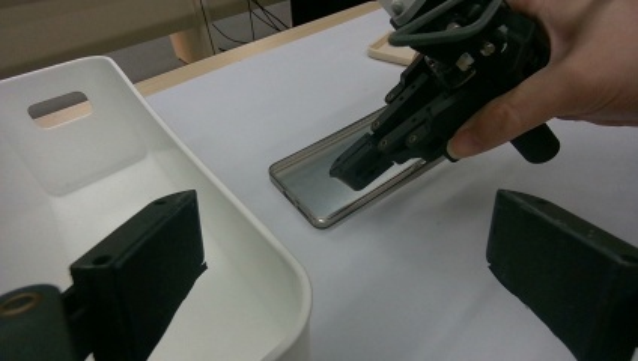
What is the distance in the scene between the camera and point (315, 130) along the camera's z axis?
324mm

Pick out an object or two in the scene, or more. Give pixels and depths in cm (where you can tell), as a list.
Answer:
- white bin [249,248]
- silver phone case [316,181]: 26.9 cm

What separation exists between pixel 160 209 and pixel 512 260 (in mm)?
90

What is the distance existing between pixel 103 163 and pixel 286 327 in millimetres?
221

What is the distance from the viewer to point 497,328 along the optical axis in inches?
6.97

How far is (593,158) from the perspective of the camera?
0.277 meters

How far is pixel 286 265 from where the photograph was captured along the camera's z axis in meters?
0.114

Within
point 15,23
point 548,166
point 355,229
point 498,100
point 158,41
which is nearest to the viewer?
point 498,100

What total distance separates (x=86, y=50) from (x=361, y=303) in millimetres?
1677

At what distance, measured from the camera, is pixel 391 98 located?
21.5 centimetres

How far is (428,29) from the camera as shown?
6.02 inches

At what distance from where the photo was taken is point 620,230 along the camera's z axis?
0.730 feet

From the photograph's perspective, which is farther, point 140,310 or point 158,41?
point 158,41

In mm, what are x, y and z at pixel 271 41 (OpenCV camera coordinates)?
(-78, -238, 556)

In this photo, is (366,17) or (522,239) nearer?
(522,239)

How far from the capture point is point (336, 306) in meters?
0.190

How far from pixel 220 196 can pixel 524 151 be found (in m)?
0.194

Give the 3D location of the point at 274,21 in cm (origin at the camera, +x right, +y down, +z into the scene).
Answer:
(-24.4, -91.0, 186.5)
